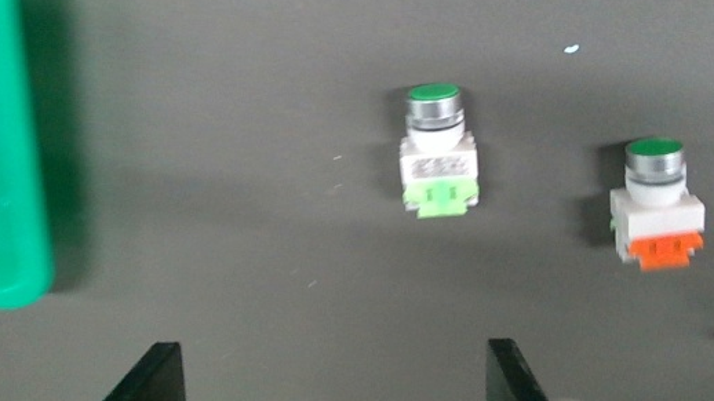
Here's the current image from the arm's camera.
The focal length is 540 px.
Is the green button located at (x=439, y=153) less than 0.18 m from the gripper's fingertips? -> Yes.
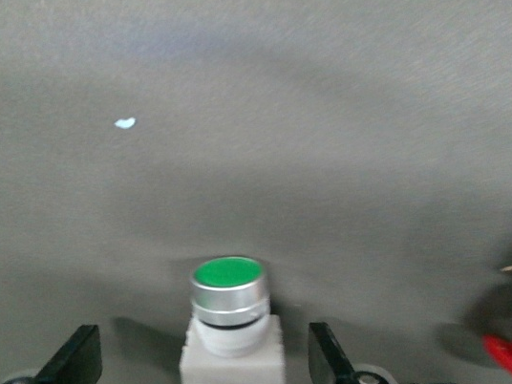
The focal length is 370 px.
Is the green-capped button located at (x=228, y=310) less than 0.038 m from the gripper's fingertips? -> No.
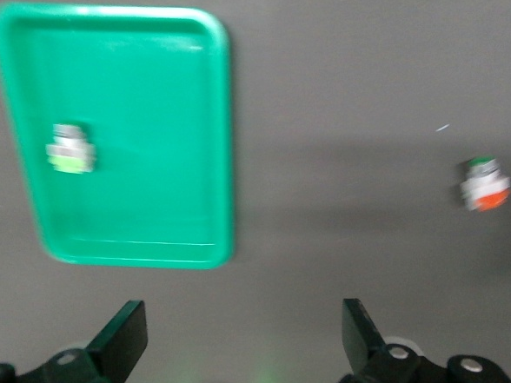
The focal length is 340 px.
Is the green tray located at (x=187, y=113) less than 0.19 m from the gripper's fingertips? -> No.
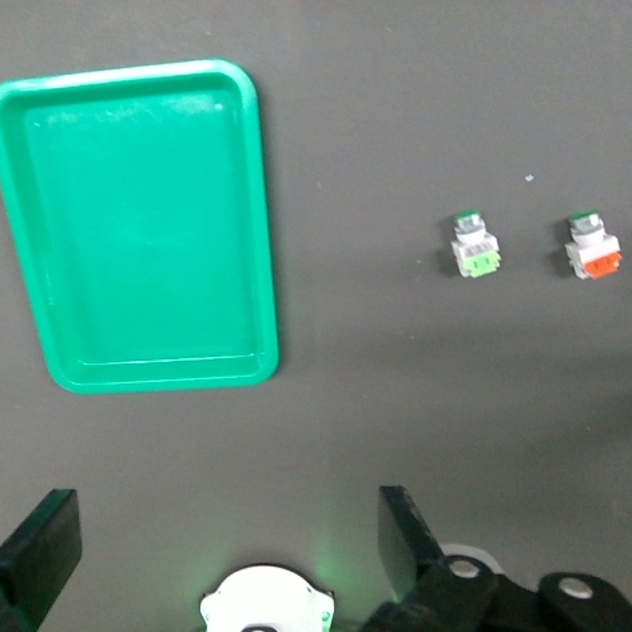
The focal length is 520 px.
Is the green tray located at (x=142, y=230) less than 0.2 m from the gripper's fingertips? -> No.
